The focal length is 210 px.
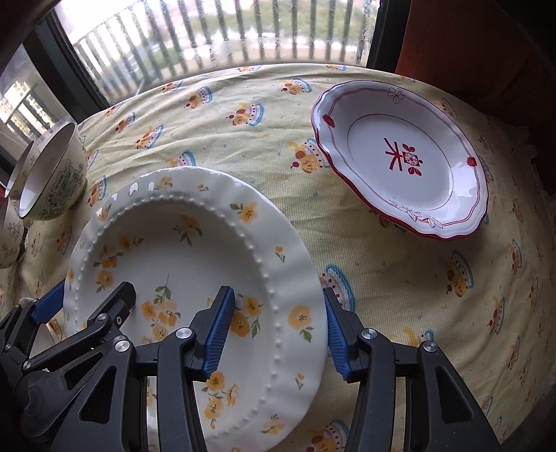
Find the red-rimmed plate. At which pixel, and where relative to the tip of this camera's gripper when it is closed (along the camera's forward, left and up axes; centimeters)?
[399, 156], offset (3.4, -11.2, 11.1)

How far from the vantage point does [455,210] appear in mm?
130

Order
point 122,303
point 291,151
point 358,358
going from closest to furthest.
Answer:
point 358,358 → point 122,303 → point 291,151

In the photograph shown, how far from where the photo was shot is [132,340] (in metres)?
0.123

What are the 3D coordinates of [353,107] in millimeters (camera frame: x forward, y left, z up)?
(168, -75, 126)

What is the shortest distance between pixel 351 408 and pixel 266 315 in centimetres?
9.8

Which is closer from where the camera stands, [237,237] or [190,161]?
[237,237]

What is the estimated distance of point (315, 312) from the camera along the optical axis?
0.096 meters

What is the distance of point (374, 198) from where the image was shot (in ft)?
0.400

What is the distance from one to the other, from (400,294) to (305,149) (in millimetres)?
141

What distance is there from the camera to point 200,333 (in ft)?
0.249

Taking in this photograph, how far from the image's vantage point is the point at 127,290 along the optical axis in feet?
0.404

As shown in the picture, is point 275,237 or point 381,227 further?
point 381,227

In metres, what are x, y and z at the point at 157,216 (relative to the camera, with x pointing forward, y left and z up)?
(0.132, 0.083, 0.016)

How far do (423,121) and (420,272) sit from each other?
16.3cm

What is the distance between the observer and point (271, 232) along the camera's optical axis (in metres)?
0.112

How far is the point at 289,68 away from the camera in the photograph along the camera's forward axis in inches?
8.63

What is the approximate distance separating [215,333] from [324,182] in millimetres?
134
